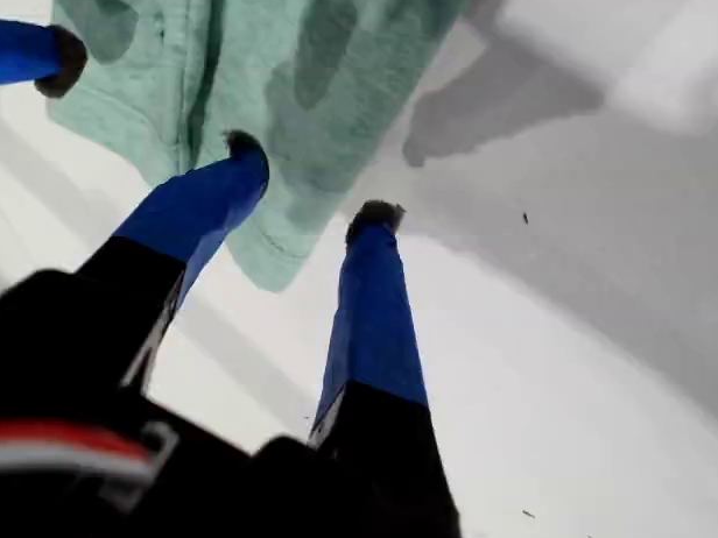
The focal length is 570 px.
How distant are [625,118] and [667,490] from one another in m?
0.122

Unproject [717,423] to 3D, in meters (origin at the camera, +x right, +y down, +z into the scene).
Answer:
(0.101, 0.044, 0.164)

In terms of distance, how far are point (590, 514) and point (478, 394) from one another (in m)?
0.058

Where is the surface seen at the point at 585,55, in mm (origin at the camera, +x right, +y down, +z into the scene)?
(51, -48, 132)

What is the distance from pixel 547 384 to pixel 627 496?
47 mm

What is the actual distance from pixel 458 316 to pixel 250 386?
0.438ft

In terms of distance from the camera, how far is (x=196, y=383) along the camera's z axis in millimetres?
314

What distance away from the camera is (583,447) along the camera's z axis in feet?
0.633

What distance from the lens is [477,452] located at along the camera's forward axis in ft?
0.723

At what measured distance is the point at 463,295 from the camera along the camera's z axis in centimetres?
18.8

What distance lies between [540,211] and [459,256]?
32 mm

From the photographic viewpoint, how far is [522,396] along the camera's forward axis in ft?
0.641

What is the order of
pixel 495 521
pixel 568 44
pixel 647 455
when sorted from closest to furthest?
pixel 568 44 → pixel 647 455 → pixel 495 521

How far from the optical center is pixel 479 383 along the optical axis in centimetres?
20.3

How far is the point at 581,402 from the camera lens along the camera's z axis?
0.606 ft

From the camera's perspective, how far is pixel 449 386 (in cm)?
21.1

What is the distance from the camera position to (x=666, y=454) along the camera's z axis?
0.178m

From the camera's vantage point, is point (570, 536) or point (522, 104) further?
point (570, 536)

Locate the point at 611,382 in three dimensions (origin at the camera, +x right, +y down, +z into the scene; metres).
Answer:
(0.076, 0.034, 0.175)

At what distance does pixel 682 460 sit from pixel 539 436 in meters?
0.043

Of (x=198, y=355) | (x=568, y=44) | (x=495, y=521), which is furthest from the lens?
(x=198, y=355)

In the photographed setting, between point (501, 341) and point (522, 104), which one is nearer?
point (522, 104)

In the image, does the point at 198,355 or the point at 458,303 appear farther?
the point at 198,355
